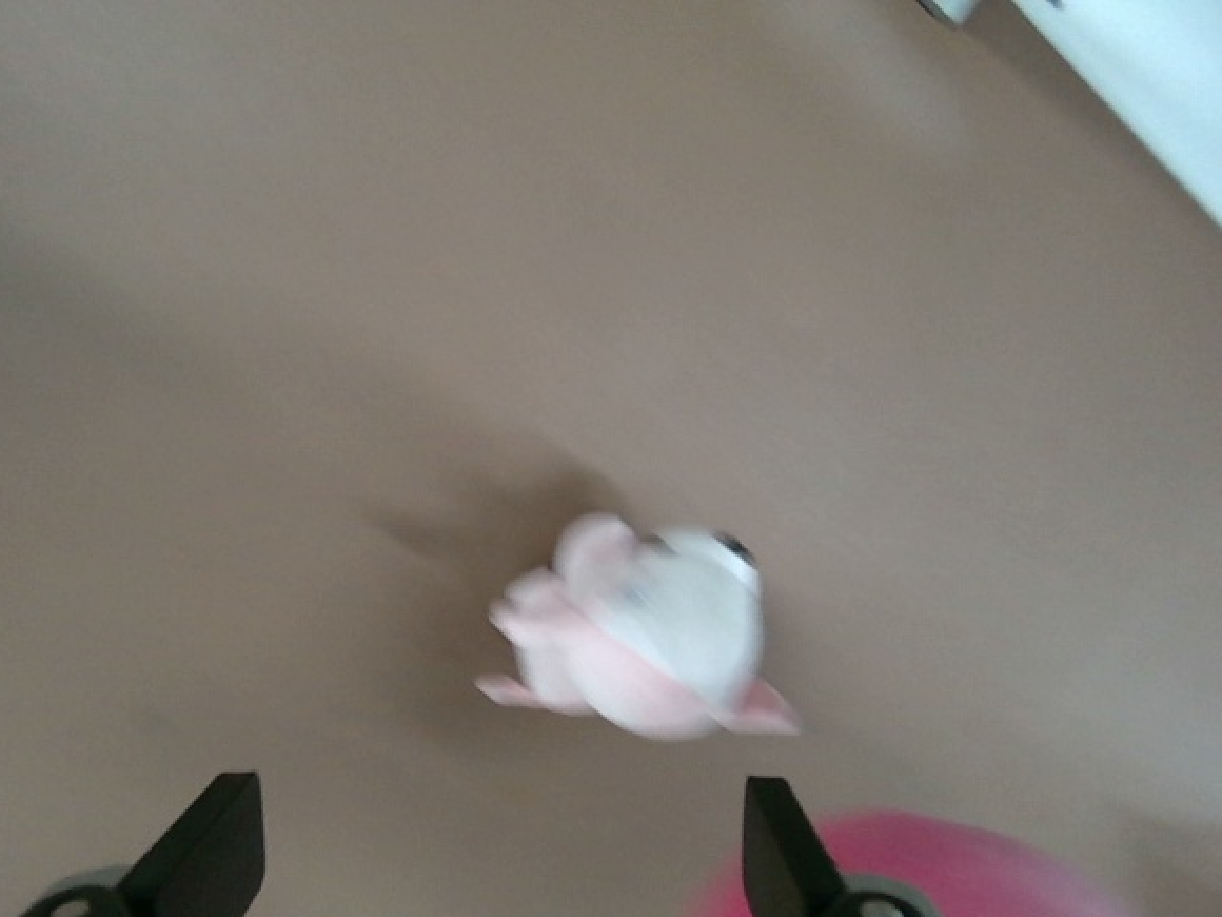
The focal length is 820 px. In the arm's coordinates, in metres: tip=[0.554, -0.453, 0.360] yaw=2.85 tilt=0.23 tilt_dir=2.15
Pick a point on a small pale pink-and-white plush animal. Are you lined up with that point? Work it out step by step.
Small pale pink-and-white plush animal: at (639, 633)
Going straight down, the gripper lands at: (436, 484)
Error right in the image ≈ 0.087 m
Error up in the image ≈ -0.048 m
Image right, in the arm's axes = (cos(yaw), sin(yaw)) = (cos(2.85), sin(2.85)) = (-0.958, 0.287)
Image up, in the arm's axes = (-sin(yaw), cos(yaw)) = (-0.287, -0.958)
Move = error right × image right + error up × image up = 0.087 × (-0.958, 0.287) + (-0.048) × (-0.287, -0.958) = (-0.070, 0.071) m
Target = tip + move = (0.554, -0.453) + (-0.070, 0.071) = (0.484, -0.382) m
Length of the move = √((-0.070)² + 0.071²) = 0.100 m
Lined up (within 0.02 m)? 0.100 ≥ 0.02, so no
